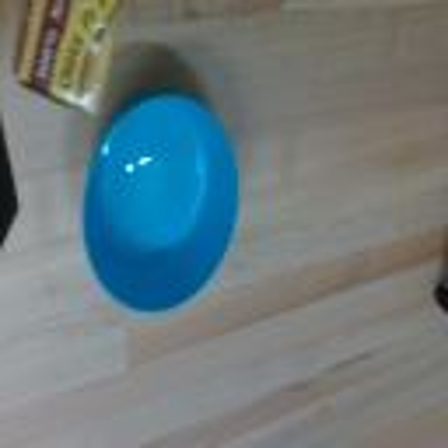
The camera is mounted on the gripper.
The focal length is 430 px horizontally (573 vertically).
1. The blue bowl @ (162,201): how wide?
13.7 cm
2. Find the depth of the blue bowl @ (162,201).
42.2 cm
